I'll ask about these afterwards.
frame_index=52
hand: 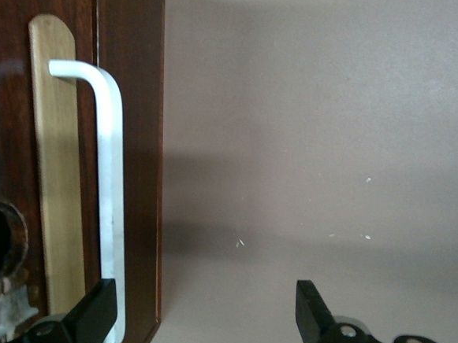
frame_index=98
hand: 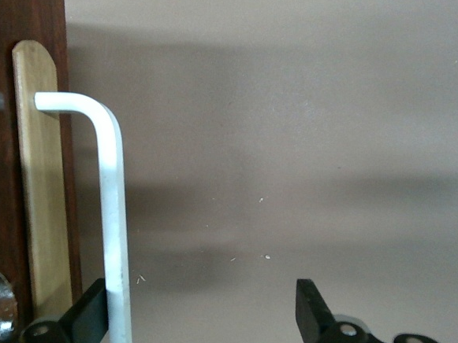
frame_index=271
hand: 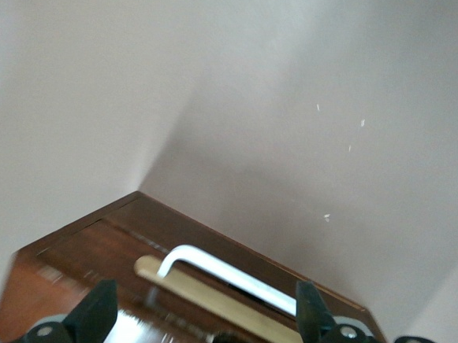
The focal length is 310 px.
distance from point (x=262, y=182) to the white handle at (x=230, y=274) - 0.16 metres
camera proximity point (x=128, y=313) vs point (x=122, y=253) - point (x=128, y=313)
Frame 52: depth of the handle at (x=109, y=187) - 0.15 metres
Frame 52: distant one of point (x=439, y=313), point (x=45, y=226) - point (x=439, y=313)
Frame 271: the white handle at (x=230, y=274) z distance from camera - 0.25 metres
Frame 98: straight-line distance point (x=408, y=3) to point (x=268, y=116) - 0.16 metres
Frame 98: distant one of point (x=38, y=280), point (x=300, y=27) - point (x=300, y=27)
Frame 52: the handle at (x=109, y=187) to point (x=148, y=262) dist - 0.16 metres
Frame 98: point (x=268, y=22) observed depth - 0.27 metres
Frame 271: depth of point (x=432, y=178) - 0.36 metres
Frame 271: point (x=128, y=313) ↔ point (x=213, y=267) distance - 0.07 metres
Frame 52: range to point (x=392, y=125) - 0.27 metres
